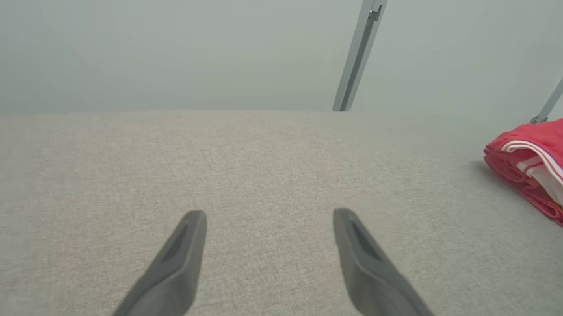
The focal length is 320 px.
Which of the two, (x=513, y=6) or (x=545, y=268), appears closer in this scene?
(x=545, y=268)

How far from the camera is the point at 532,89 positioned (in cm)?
114.7

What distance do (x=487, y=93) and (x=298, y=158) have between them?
1016mm

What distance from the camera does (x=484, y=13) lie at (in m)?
0.91

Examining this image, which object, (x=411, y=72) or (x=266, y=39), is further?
(x=411, y=72)

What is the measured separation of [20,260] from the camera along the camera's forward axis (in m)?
0.18

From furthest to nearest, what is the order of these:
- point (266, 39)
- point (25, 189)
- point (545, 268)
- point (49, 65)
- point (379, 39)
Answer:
point (379, 39)
point (266, 39)
point (49, 65)
point (545, 268)
point (25, 189)

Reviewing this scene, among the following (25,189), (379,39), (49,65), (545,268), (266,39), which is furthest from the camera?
(379,39)

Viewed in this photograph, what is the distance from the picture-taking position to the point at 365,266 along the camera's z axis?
7.6 cm

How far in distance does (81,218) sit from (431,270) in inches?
10.07

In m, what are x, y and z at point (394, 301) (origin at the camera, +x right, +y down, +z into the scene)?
(0.025, 0.031, 0.067)

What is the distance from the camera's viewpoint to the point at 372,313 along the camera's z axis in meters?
0.07

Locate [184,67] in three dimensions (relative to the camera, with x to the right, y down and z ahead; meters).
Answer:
(-0.203, -0.189, 0.694)

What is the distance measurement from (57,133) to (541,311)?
45.0 cm

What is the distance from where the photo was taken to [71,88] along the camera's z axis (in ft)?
2.06

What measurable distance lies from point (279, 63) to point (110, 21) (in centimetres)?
35.1

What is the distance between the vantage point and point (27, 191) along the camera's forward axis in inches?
8.88

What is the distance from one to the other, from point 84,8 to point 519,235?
28.43 inches

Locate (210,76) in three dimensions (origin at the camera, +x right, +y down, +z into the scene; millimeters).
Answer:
(-156, -178, 722)

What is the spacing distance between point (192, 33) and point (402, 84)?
0.59 m

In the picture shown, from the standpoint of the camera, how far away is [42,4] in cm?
54.8

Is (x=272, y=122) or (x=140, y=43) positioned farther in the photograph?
(x=140, y=43)

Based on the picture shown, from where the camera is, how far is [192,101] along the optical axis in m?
0.73
